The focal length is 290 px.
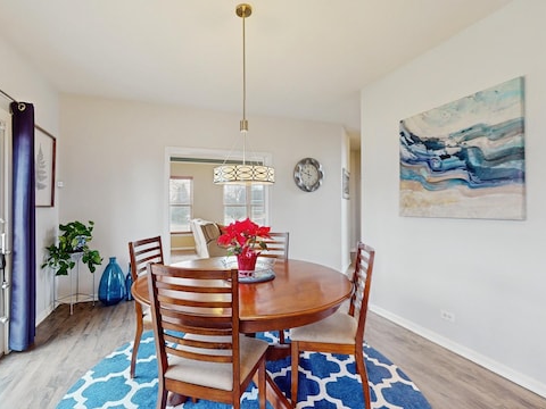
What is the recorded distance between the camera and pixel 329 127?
196 inches

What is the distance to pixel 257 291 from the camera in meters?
1.72

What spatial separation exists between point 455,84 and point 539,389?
7.45ft

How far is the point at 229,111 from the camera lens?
168 inches

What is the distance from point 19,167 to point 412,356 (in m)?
3.56

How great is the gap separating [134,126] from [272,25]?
7.85 ft

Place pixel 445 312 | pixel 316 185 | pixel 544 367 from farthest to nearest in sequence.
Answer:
pixel 316 185
pixel 445 312
pixel 544 367

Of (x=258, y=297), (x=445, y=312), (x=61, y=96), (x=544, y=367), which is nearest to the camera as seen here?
(x=258, y=297)

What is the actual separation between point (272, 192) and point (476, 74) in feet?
9.07

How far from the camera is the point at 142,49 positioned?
8.26 feet

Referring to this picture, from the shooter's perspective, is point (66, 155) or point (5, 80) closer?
point (5, 80)

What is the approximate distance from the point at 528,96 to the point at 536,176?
547 millimetres

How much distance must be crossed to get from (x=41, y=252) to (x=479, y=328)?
13.4ft

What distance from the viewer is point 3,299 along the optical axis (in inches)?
86.7

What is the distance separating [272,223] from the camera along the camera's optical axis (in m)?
4.52

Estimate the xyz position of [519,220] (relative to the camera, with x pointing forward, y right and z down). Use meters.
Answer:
(2.19, 1.68, 0.11)

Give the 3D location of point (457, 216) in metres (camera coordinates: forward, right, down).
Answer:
(2.55, 1.49, 0.10)

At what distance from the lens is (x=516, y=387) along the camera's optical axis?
2.12 m

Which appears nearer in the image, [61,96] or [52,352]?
[52,352]

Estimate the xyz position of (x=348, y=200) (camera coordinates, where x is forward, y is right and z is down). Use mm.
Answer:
(6388, 1561, -85)

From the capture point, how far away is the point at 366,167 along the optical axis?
3571mm

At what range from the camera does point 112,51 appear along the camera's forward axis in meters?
2.53

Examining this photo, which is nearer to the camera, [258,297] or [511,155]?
[258,297]
